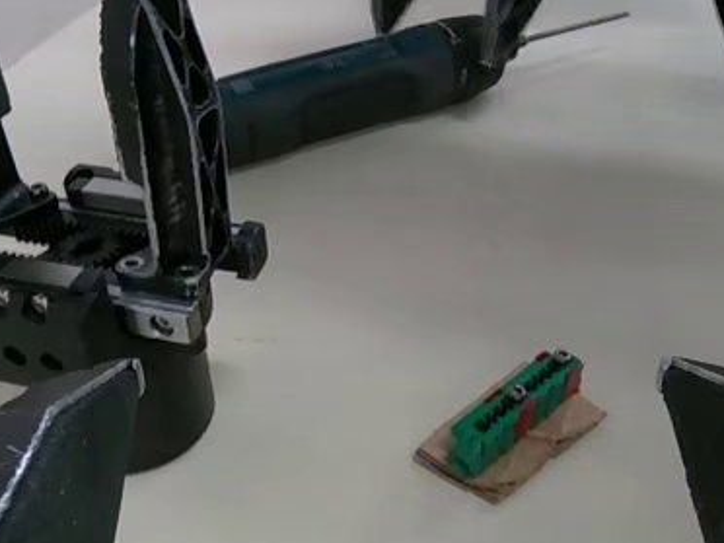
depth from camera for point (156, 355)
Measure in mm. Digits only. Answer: 184
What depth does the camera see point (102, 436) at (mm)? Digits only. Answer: 85
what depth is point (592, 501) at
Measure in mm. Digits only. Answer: 197
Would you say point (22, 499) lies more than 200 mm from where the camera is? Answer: no
